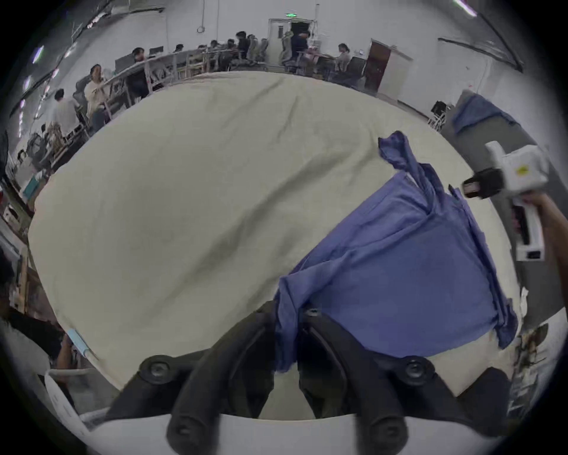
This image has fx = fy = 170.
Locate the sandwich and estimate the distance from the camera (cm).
Not in view.
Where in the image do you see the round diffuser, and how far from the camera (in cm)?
Not in this picture.
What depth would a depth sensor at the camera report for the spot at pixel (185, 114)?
34.0 centimeters.
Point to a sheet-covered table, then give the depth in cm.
(184, 184), 21.1 centimeters
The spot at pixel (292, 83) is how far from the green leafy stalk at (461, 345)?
Not in this picture.
